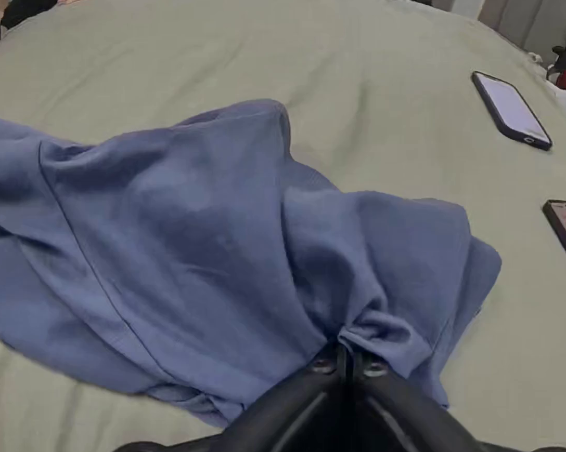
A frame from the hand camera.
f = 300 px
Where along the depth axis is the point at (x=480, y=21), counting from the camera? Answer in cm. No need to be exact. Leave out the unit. 70
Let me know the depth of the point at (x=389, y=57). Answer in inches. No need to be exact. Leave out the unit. 13
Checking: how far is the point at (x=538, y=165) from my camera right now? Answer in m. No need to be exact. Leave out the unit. 0.21
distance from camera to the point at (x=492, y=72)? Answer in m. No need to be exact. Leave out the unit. 0.36
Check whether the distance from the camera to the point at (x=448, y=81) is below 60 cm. yep
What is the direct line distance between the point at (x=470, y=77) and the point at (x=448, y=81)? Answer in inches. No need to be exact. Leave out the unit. 3
